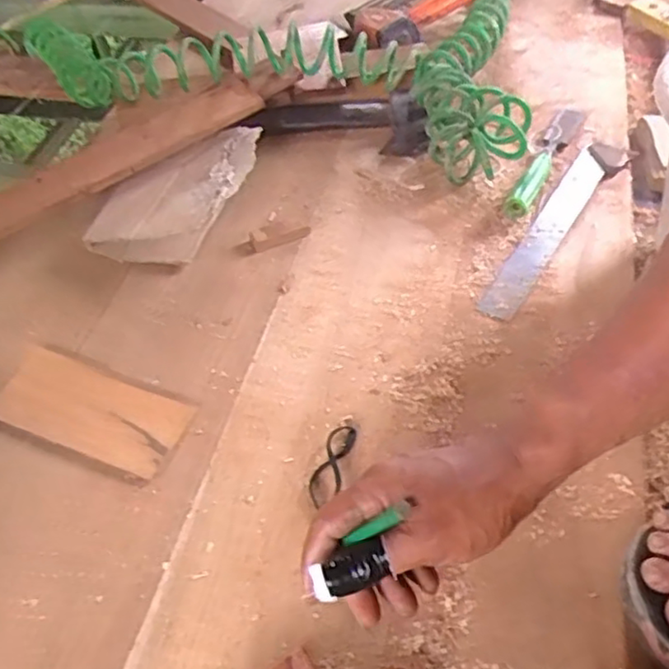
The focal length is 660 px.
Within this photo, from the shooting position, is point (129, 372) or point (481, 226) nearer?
point (129, 372)

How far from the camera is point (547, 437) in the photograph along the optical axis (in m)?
0.37

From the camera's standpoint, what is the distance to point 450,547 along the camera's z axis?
35.9 cm

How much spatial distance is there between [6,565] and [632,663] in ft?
1.46

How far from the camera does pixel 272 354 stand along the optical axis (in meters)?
0.61

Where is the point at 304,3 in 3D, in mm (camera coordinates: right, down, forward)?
(-48, -525, 1052)

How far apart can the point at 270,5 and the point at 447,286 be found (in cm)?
63.4

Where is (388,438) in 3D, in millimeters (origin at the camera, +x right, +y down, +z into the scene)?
(45, 87, 554)

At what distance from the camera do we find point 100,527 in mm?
513

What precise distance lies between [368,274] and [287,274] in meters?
0.08

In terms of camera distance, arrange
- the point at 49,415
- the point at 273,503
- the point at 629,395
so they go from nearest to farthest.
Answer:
1. the point at 629,395
2. the point at 273,503
3. the point at 49,415

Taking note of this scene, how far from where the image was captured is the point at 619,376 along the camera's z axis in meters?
0.36

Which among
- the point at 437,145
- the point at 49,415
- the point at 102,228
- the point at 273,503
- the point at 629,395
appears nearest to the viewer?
the point at 629,395

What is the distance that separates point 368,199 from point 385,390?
26.5 centimetres

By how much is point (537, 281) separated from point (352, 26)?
558 millimetres

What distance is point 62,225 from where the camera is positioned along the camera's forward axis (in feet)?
2.24

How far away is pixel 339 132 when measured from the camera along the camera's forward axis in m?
0.83

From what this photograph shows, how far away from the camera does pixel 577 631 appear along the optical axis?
45.0 centimetres

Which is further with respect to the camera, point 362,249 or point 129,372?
point 362,249

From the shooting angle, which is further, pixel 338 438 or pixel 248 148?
pixel 248 148

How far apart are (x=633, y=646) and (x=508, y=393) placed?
0.693ft

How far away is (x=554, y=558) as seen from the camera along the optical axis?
48.4cm

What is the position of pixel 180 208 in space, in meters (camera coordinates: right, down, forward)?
(-0.156, -0.128, 0.671)
